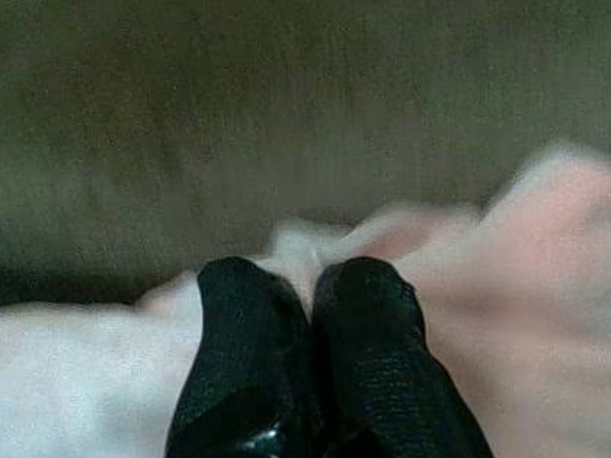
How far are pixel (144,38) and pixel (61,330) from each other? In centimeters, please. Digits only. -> 13.0
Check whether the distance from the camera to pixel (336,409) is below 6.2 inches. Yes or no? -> yes
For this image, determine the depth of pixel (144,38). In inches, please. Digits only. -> 9.0
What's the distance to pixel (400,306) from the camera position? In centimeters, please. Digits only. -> 8.0
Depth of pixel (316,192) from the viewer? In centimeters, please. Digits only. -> 19.9
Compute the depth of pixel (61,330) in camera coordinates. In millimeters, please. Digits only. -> 146
